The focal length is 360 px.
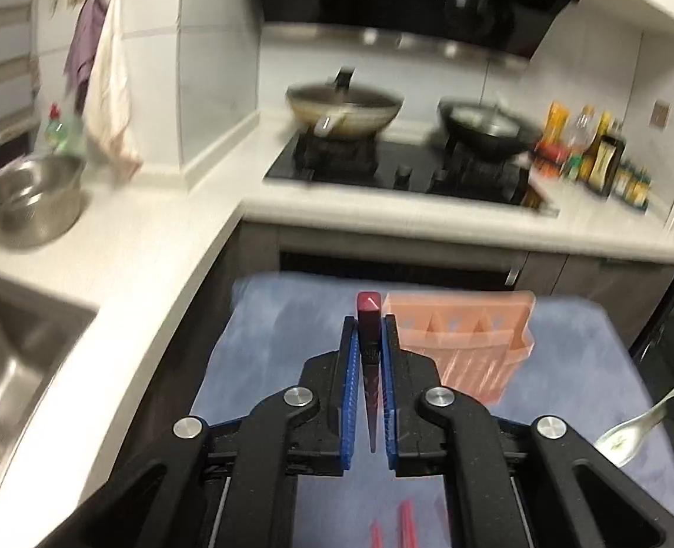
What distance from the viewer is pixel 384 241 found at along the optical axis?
31.02 inches

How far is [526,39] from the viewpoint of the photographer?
2.722 feet

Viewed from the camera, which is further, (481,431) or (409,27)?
(409,27)

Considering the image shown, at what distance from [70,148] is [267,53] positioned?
0.723 m

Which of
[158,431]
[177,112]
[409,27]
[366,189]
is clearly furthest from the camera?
[409,27]

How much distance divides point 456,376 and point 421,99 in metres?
1.020

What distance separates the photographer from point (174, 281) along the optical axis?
1.696ft

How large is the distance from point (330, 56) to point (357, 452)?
1138mm

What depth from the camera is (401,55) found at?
102.1 cm

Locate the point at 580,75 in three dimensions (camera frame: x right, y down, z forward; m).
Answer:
(0.893, -0.712, 0.957)

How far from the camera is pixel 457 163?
37.51 inches

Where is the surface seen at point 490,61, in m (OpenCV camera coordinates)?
(0.516, -0.713, 0.991)

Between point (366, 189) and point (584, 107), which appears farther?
point (584, 107)

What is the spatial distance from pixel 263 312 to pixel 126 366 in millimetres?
240

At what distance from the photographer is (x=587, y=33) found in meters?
0.852

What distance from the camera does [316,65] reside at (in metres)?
1.069

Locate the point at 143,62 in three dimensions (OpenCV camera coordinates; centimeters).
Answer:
(-41.3, -41.5, 57.2)

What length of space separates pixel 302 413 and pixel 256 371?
1.401 ft

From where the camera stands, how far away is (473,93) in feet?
3.513

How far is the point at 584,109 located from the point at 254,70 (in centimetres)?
118.1

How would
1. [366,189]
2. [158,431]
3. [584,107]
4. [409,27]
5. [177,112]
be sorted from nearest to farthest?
[158,431]
[177,112]
[366,189]
[409,27]
[584,107]

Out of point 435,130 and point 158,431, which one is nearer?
point 158,431

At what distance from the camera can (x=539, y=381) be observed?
47.1 centimetres
